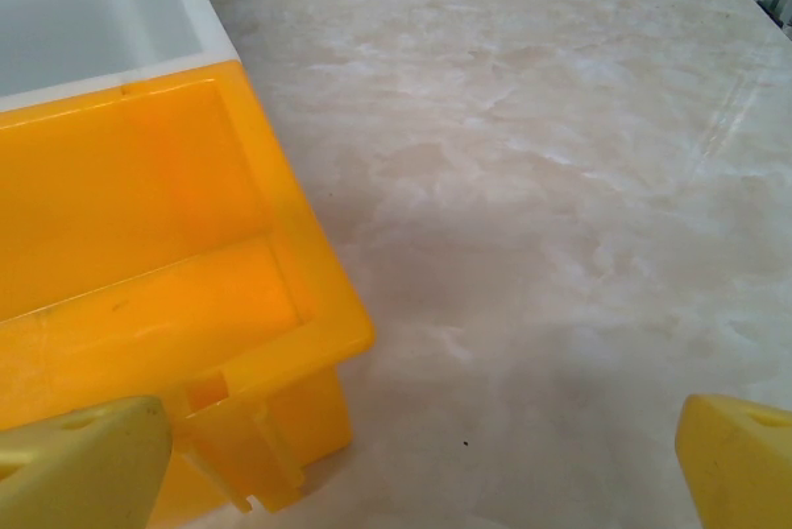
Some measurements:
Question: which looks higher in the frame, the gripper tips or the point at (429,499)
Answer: The gripper tips.

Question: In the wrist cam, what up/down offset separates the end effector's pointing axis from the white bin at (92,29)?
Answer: Up by 5.0 cm.

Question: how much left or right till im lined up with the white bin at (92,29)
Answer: Left by 16.0 cm.

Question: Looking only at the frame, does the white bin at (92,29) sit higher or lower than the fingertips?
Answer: Higher.

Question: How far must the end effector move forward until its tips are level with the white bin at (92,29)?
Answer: 19.9 cm.

